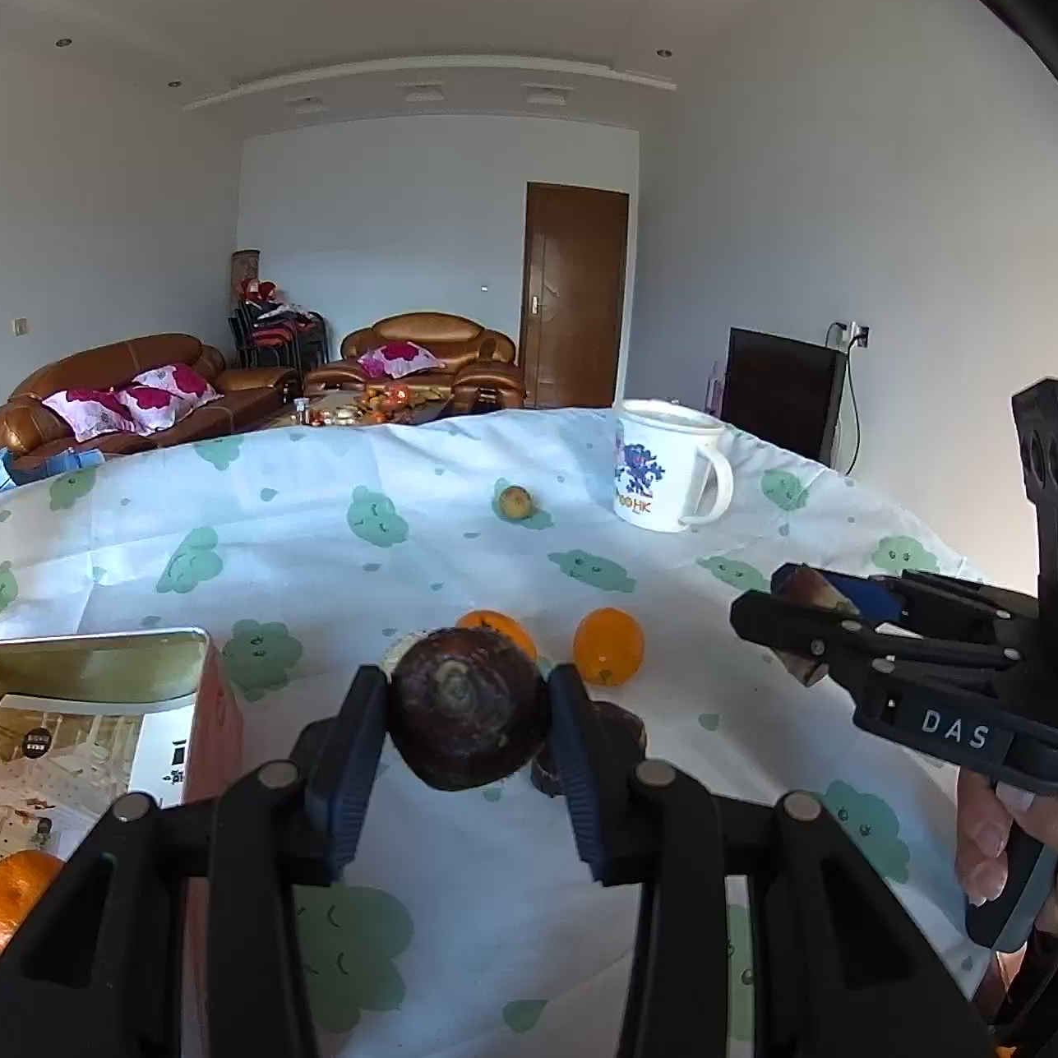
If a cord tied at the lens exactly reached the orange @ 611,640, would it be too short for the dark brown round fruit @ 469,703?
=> no
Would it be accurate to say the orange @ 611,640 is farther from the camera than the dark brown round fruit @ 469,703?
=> yes
